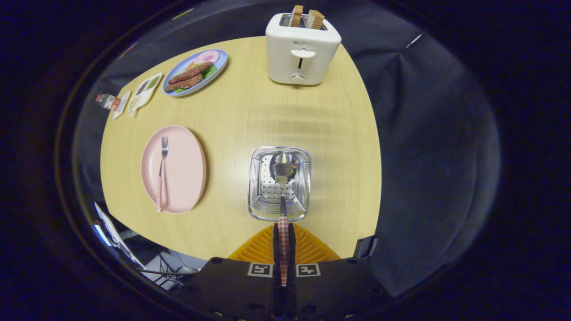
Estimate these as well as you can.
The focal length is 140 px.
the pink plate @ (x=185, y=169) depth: 25 centimeters
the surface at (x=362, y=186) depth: 29 centimeters
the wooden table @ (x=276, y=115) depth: 28 centimeters
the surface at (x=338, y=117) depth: 30 centimeters
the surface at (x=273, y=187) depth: 25 centimeters
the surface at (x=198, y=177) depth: 25 centimeters
